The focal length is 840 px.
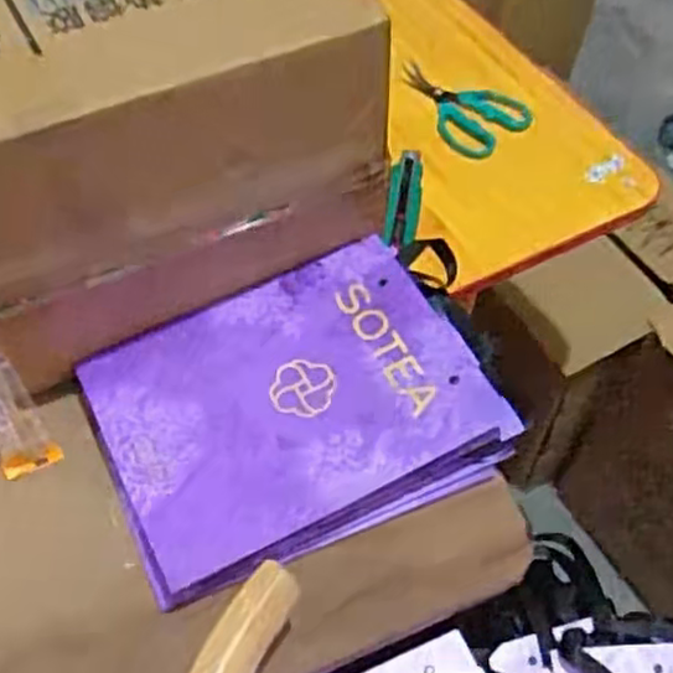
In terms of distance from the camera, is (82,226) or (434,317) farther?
(434,317)

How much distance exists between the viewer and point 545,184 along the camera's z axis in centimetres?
85.8

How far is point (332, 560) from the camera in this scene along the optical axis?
0.59 m

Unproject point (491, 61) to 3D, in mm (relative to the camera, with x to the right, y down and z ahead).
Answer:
(182, -320, 1022)

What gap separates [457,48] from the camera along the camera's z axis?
3.381 ft

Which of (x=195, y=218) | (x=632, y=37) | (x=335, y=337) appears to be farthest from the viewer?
(x=632, y=37)

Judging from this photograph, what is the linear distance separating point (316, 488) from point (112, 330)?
0.662 feet

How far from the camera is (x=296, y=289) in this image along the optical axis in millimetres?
690

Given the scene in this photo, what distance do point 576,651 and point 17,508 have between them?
0.46 metres

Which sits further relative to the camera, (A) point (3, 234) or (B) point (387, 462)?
(B) point (387, 462)

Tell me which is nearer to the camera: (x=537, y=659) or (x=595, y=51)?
(x=537, y=659)

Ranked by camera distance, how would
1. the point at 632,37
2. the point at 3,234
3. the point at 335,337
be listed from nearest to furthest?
the point at 3,234
the point at 335,337
the point at 632,37

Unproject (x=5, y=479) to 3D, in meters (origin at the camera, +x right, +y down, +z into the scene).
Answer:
(-0.252, 0.109, 0.634)

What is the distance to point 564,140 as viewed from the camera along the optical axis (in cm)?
88.5

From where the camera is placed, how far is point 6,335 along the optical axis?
589mm

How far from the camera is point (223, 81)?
0.54 meters

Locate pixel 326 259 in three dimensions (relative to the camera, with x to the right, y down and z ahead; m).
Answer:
(-0.008, -0.062, 0.701)

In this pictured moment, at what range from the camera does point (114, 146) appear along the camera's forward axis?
52.6 centimetres

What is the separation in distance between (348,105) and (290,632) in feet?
1.18

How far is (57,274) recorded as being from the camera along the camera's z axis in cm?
57.6

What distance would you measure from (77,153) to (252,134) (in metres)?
0.11

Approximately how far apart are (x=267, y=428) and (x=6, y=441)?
191 millimetres

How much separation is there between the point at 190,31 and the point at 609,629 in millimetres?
554
